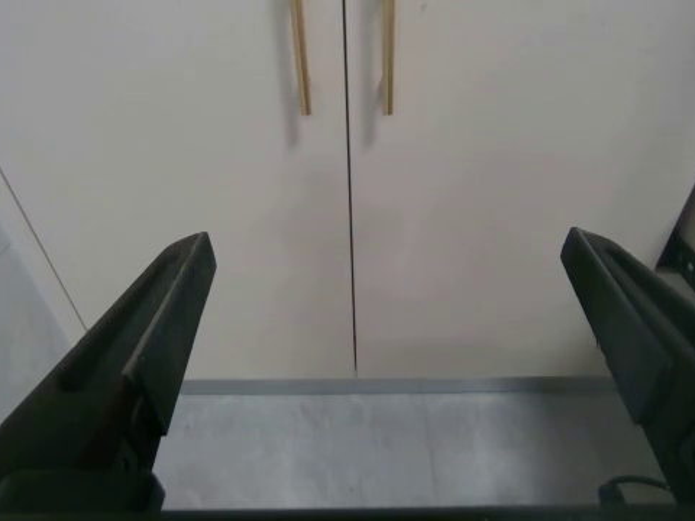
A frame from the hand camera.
[request] Which of these is closer to the viewer: the spot at (329,207) or the spot at (241,481)?
1: the spot at (241,481) 2: the spot at (329,207)
[reply] 2
[request] What's the camera depth reading for the spot at (556,177)?
1: 52.6 cm 2: 30.6 cm 3: 10.4 cm 4: 17.8 cm
[reply] 1
[request] distance the spot at (556,177) and the spot at (329,207)
1: 13.7 cm 2: 49.8 cm 3: 26.2 cm 4: 94.9 cm
[reply] 3
[request] What is the distance between the camera and the spot at (548,291)?
1: 40.9 cm 2: 151.9 cm 3: 63.3 cm 4: 98.1 cm
[reply] 3
[request] How much distance lies between the spot at (548,291) and the spot at (241,481), point to point?
1: 54.4 cm 2: 186.1 cm 3: 82.0 cm 4: 123.5 cm
[reply] 1
[request] How far from the camera would you say the spot at (516,39) is?
1: 85.0 cm 2: 164.4 cm 3: 43.9 cm
[reply] 3
